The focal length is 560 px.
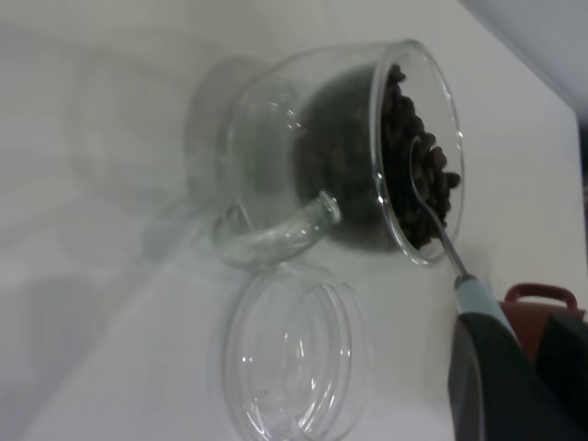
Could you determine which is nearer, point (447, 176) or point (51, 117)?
point (51, 117)

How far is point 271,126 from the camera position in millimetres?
264

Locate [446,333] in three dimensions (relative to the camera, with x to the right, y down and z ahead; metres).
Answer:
(0.111, 0.081, 0.429)

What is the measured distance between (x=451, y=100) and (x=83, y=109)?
13.40 inches

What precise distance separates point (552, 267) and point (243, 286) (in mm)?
576

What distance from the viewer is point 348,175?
202mm

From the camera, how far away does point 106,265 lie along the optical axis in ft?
0.641

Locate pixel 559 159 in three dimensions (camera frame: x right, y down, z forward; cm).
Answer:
(35.4, -9.3, 77.8)

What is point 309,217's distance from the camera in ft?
0.657

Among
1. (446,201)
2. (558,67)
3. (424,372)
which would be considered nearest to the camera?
(446,201)

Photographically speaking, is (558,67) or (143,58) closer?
(143,58)

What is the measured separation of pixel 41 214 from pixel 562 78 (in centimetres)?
79.3

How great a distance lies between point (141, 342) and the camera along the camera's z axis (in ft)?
0.674

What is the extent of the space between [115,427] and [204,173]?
102mm

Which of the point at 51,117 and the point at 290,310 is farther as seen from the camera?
the point at 290,310

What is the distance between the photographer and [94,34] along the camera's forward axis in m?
0.197

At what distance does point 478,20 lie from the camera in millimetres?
562

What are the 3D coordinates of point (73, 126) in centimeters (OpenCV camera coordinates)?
(-7.5, -3.4, 18.9)

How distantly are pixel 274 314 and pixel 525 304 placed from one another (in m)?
0.260

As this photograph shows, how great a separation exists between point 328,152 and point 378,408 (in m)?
0.195

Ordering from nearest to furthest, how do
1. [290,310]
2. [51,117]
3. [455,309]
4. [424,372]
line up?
[51,117] → [290,310] → [424,372] → [455,309]

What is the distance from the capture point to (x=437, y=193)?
24.0 cm

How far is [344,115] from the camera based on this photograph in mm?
204
